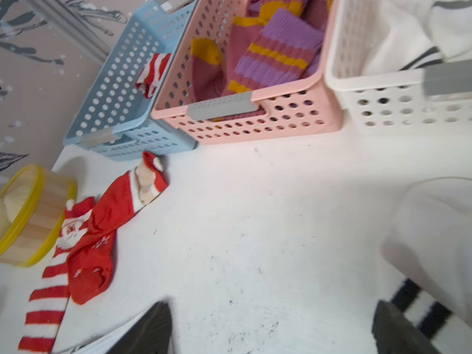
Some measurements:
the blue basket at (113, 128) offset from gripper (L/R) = 19.7 cm left
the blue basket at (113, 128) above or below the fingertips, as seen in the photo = above
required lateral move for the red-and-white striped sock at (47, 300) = left
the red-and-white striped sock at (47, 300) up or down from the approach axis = down
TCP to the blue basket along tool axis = 24.3 cm
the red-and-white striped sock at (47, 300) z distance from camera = 36.8 cm
